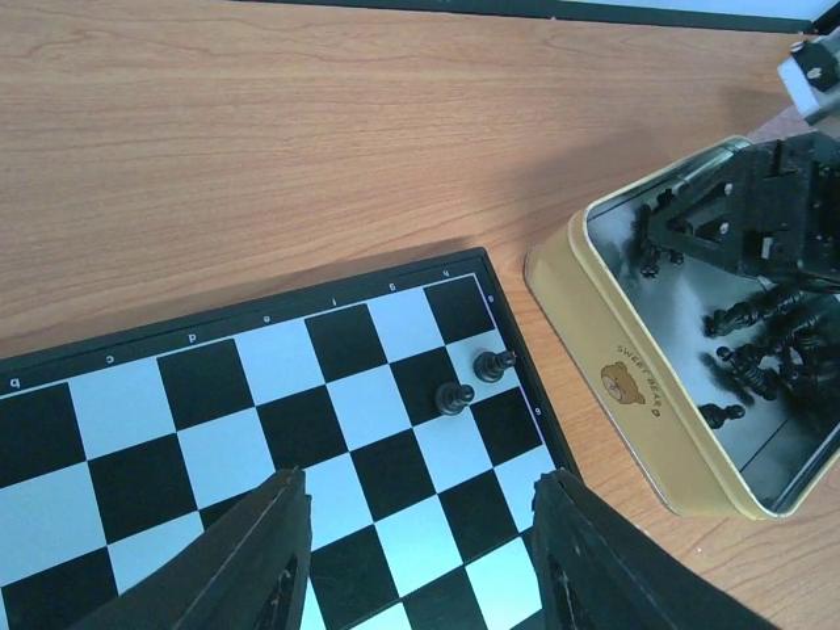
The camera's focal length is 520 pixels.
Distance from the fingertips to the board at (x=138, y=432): 15.0 centimetres.
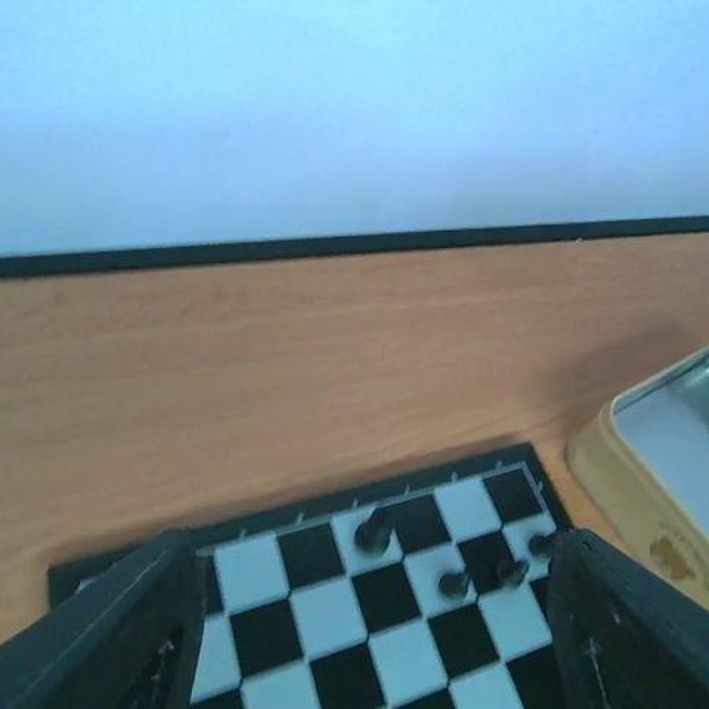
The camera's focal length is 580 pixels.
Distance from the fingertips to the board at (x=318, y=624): 21.5 centimetres.
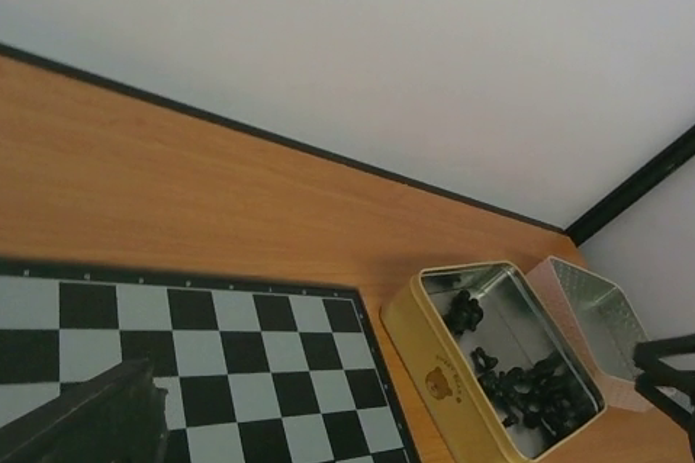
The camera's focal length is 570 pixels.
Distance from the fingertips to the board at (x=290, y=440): 30.2 centimetres.
